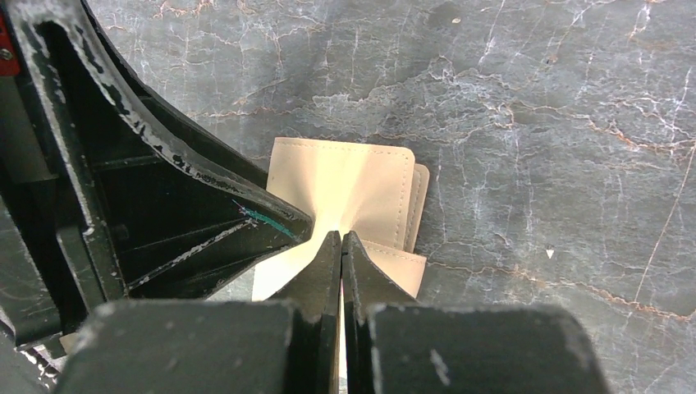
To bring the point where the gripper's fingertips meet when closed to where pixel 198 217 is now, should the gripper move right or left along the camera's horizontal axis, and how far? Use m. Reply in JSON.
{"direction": "left", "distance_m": 0.050}

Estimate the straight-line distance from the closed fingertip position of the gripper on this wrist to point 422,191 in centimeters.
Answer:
4.2

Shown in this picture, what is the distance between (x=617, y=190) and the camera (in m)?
0.138

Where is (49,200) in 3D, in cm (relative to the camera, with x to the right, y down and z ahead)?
(-8.1, 0.1, 9.6)

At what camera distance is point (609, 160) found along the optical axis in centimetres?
13.9

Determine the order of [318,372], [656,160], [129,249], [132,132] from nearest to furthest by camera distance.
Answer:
[318,372], [132,132], [129,249], [656,160]

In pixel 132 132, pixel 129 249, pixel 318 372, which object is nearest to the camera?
pixel 318 372

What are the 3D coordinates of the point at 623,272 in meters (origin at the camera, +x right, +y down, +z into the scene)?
(0.108, 0.029, 0.137)

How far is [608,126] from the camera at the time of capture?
0.139 meters

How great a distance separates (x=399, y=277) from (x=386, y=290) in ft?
0.215

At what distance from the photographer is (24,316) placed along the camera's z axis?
0.095 meters

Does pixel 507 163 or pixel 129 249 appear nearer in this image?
pixel 129 249

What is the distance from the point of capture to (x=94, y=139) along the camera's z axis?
3.39 inches

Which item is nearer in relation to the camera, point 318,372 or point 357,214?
point 318,372

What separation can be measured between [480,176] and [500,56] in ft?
0.174

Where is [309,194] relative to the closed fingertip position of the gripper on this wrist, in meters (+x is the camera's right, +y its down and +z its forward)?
(-0.015, -0.018, 0.017)

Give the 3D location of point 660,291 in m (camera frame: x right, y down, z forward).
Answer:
(0.118, 0.035, 0.133)

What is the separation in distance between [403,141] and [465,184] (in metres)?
0.035

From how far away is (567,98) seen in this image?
0.144 metres

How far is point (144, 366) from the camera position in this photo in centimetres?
3.1

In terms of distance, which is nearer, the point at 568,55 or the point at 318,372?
the point at 318,372

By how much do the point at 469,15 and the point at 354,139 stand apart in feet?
0.249

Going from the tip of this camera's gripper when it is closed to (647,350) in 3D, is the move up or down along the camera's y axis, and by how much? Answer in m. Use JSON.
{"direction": "down", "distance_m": 0.041}

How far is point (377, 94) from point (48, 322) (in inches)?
5.92

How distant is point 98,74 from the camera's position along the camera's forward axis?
0.073 m

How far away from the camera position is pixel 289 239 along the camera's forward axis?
15.6 cm

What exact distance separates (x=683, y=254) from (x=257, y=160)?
7.55 inches
